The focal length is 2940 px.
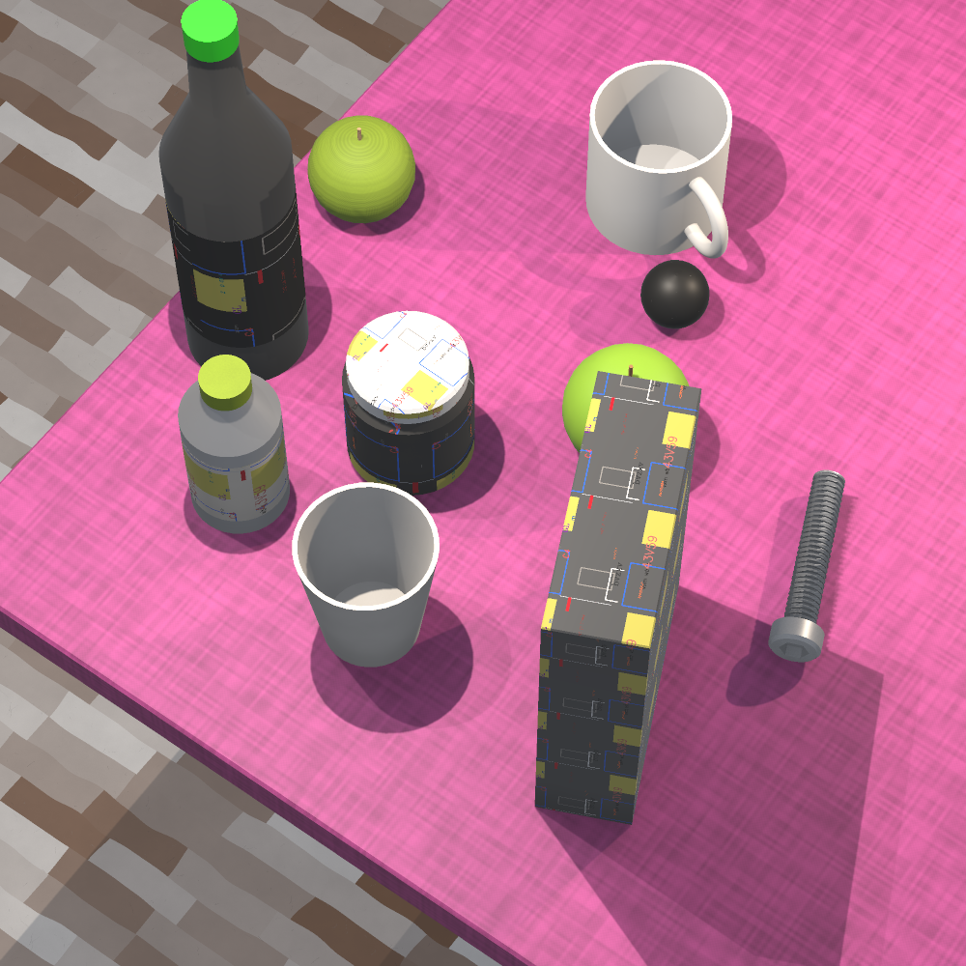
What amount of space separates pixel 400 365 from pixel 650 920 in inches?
13.79

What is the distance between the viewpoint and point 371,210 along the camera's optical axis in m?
1.843

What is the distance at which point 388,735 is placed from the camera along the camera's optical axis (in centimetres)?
169.2

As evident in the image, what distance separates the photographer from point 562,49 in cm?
195.1

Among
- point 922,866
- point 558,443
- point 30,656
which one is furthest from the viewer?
point 30,656

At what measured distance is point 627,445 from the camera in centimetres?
153.9

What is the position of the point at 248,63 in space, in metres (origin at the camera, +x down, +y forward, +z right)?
(-0.421, 2.942, -0.235)

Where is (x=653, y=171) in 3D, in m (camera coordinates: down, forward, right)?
(-0.190, 1.792, 0.104)

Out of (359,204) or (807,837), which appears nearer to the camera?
(807,837)

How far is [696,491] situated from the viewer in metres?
1.776

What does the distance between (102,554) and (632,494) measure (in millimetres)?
384

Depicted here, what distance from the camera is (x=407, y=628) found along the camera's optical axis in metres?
1.679

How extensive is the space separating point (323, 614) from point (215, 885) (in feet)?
2.880

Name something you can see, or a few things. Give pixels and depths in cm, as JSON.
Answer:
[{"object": "jar", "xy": [409, 402], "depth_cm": 169.6}, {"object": "ball", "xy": [674, 294], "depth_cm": 180.3}]

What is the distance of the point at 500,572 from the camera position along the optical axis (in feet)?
5.733

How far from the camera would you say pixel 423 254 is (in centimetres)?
186.6

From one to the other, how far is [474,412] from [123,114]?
1.241 meters

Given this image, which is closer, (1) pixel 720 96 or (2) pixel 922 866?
(2) pixel 922 866
